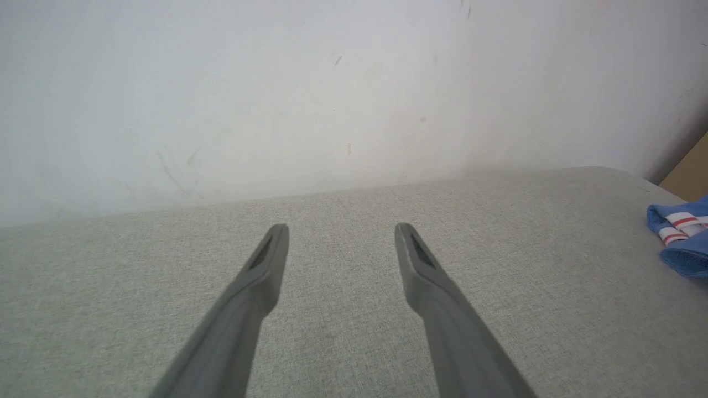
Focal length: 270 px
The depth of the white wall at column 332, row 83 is 372 mm.
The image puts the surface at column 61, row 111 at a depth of 300 mm.
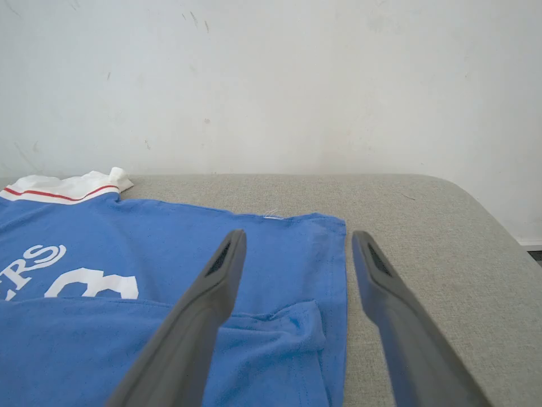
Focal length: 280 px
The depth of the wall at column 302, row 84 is 482 mm.
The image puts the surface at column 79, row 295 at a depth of 253 mm.
